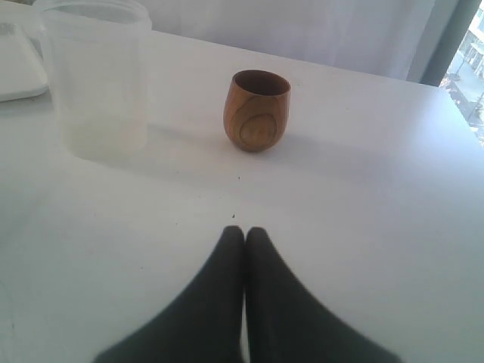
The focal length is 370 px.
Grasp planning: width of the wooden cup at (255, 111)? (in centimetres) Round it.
It measures about 7 centimetres.
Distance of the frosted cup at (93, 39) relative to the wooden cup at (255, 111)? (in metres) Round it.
Straight line: 0.17 metres.
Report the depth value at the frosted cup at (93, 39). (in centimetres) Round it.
Estimated at 31 centimetres.
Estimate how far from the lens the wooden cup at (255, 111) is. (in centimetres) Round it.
The wooden cup at (255, 111) sits about 39 centimetres away.
